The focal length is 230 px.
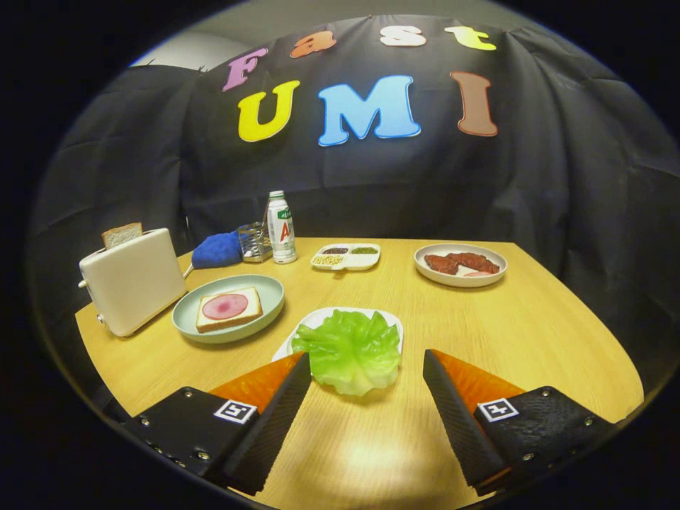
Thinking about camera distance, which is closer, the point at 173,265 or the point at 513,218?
the point at 173,265

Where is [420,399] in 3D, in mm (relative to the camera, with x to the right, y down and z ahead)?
(67, 149, 159)

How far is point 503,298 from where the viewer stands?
30.2 cm

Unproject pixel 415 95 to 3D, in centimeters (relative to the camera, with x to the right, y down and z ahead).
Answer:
(21.5, -59.2, 54.4)

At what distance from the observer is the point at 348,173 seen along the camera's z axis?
2.304 ft

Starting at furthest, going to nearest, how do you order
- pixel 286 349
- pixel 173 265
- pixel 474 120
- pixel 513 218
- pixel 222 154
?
pixel 222 154
pixel 513 218
pixel 474 120
pixel 173 265
pixel 286 349

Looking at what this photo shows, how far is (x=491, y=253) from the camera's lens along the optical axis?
447 mm

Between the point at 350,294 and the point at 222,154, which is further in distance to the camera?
the point at 222,154

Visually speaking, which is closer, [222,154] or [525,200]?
[525,200]

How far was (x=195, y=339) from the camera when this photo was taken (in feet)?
0.778

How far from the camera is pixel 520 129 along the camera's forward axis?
0.466m

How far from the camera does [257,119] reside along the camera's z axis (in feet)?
2.412

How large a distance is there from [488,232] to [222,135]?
1143mm

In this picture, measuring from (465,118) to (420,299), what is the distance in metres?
0.655

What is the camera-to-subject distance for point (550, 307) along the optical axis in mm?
241

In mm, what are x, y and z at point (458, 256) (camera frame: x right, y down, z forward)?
(270, 1, 481)

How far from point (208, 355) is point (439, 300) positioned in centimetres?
34.8

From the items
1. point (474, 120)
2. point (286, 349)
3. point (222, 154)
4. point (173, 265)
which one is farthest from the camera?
point (222, 154)

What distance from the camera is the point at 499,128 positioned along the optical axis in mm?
497

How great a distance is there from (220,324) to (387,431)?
26.0cm

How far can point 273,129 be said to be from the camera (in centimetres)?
73.3

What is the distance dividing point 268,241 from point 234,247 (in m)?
0.099

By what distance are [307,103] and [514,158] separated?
74.1 cm
